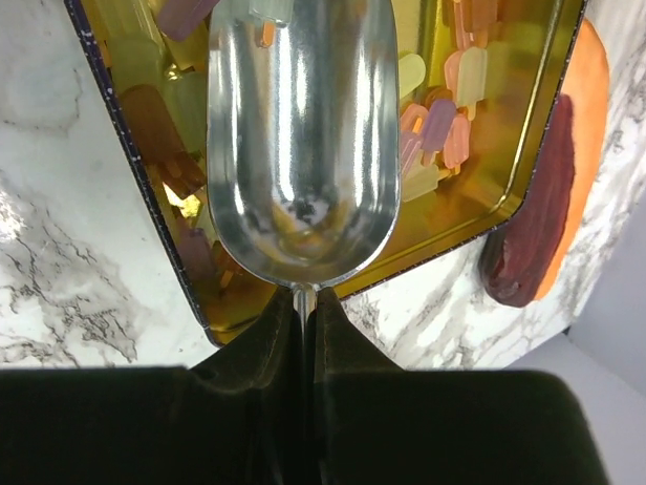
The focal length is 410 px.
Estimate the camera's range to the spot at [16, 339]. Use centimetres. 17.5 cm from the camera.
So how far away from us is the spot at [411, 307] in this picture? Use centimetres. About 32.2 cm from the camera.
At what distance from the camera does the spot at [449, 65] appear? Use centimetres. Roughly 19.4 cm from the viewpoint.
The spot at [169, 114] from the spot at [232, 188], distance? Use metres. ~0.046 m
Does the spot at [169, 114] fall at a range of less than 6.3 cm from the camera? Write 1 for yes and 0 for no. 0
